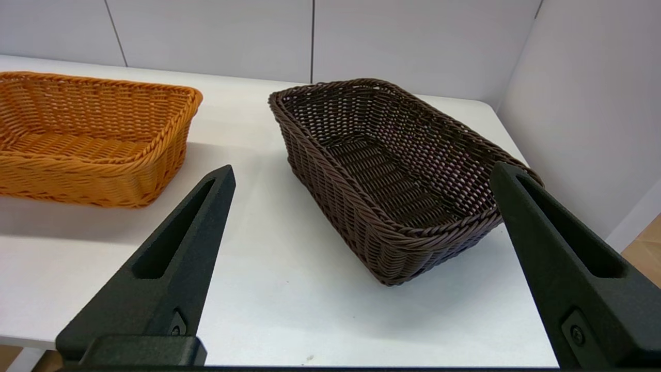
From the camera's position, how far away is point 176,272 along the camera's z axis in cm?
7.7

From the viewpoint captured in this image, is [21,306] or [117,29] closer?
[21,306]

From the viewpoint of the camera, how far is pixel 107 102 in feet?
1.508

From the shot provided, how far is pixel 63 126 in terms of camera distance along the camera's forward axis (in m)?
0.478

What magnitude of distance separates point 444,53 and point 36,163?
0.623m

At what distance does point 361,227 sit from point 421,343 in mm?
110

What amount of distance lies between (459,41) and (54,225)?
665mm

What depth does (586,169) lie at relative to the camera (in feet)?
1.398

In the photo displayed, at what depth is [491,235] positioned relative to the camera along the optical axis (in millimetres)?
381

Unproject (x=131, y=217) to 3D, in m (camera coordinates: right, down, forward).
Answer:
(-0.226, 0.033, 0.376)

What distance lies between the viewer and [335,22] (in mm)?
602

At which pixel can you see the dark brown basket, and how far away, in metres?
(392, 171), 0.452 metres

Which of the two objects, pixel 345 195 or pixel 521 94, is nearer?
pixel 345 195

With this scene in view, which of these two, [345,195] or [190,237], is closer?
[190,237]

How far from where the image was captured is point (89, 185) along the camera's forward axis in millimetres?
349

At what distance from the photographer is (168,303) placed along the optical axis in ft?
0.239

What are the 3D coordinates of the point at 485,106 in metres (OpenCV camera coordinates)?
(0.304, -0.161, 0.655)

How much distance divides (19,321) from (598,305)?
391mm
